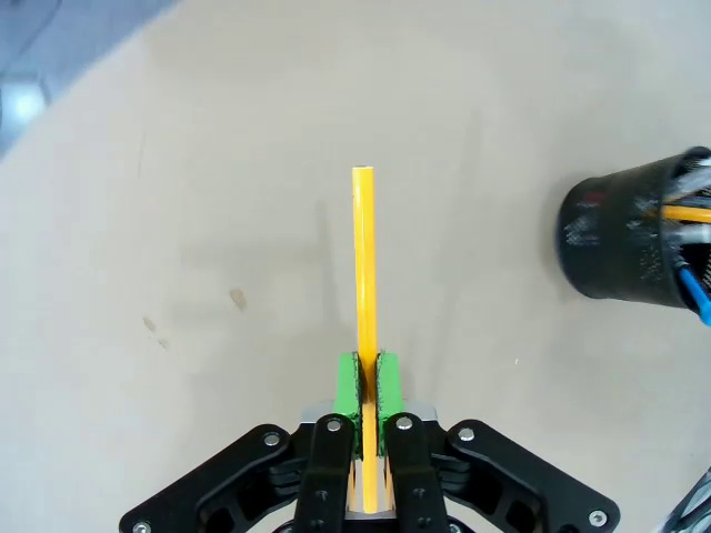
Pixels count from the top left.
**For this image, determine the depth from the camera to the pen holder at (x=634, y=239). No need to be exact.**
155 mm

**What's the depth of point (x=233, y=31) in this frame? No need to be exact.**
210 mm

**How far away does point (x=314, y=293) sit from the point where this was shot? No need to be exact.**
222 mm

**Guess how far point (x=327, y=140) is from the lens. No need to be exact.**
218 mm

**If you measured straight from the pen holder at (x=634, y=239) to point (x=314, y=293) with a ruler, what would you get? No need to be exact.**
168 mm

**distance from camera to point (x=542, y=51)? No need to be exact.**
222 mm

